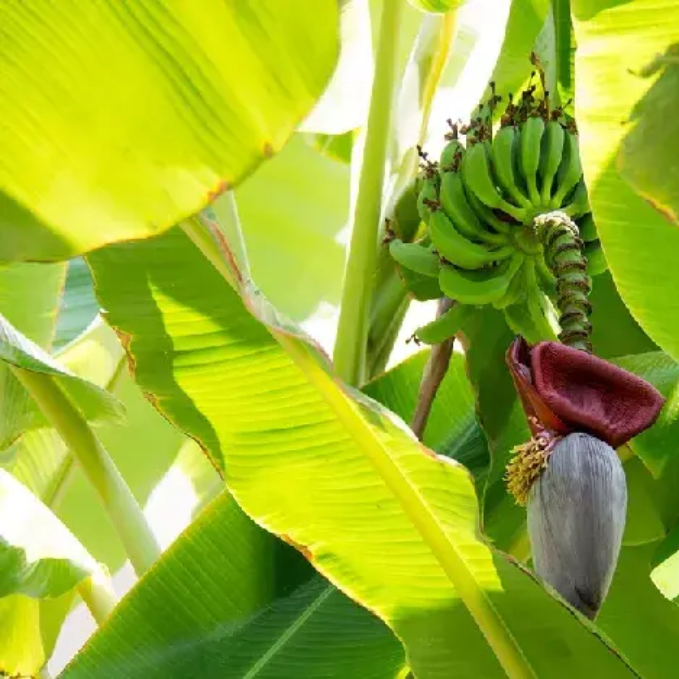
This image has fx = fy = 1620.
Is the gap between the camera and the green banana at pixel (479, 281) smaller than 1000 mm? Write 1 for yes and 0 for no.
0
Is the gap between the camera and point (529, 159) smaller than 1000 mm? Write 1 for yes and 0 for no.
0
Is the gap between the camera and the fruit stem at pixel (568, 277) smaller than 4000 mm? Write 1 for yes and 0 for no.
1
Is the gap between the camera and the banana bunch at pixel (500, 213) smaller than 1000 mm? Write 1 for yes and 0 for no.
0
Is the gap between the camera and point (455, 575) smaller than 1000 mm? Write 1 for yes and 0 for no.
0
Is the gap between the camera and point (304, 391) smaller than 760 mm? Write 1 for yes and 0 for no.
0
